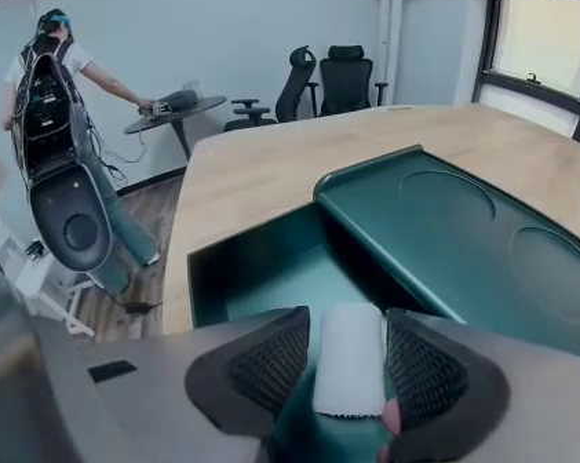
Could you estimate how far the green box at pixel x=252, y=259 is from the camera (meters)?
Around 0.184 meters.
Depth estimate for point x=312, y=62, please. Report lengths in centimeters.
Around 121.0 centimeters.
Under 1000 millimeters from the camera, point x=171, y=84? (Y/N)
N.
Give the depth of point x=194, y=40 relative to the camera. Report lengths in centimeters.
Around 130.6 centimeters.
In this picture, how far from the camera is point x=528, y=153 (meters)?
Around 0.266 meters.
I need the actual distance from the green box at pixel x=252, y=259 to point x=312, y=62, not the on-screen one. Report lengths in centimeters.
Around 160.7 centimeters.
